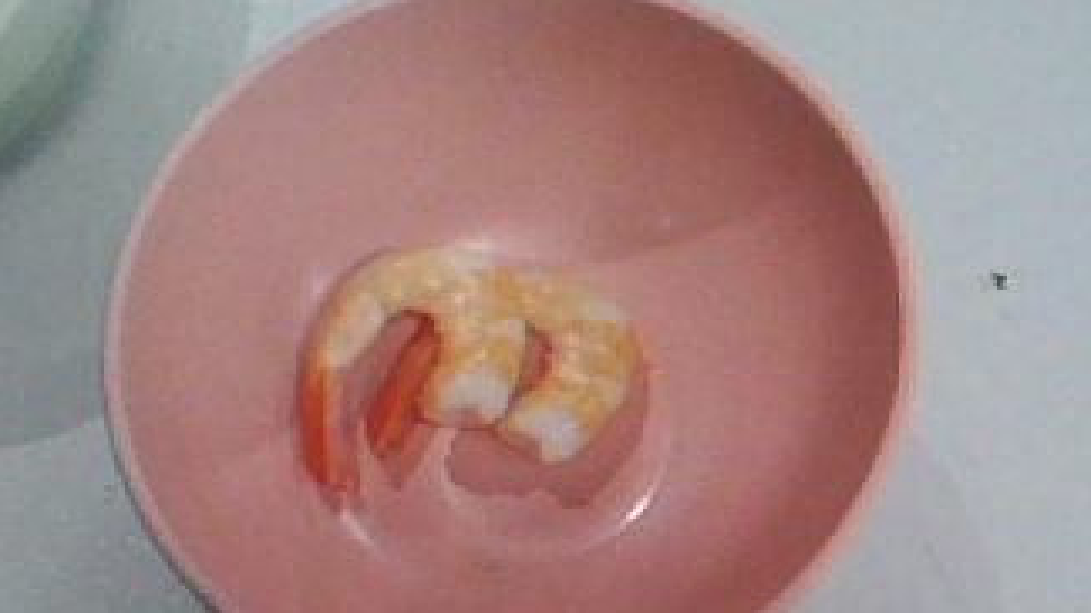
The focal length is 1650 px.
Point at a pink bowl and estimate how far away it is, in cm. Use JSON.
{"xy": [587, 126], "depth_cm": 31.8}
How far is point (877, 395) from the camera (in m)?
0.272
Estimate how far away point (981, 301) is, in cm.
33.5
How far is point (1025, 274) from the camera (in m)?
0.336
